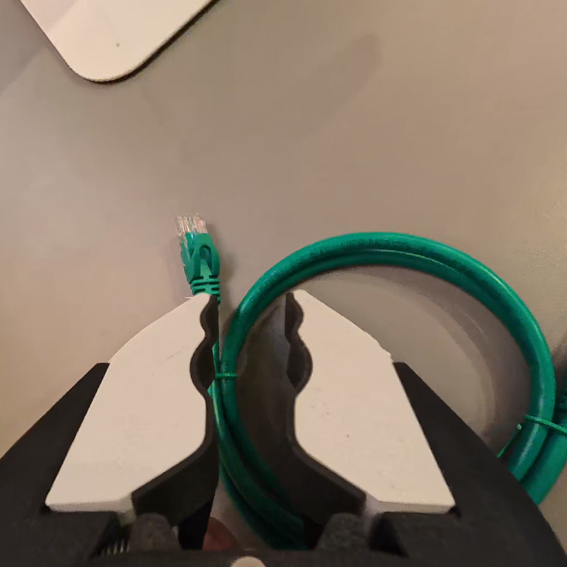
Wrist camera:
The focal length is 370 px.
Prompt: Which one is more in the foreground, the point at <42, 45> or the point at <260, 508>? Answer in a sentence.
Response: From the camera's viewpoint, the closer of the point at <42, 45> and the point at <260, 508> is the point at <260, 508>.

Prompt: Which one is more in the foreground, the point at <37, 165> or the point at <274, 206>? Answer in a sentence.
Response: From the camera's viewpoint, the closer of the point at <37, 165> and the point at <274, 206> is the point at <274, 206>.

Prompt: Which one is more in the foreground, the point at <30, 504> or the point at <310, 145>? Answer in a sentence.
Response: From the camera's viewpoint, the closer of the point at <30, 504> and the point at <310, 145> is the point at <30, 504>.

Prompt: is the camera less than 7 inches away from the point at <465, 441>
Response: yes

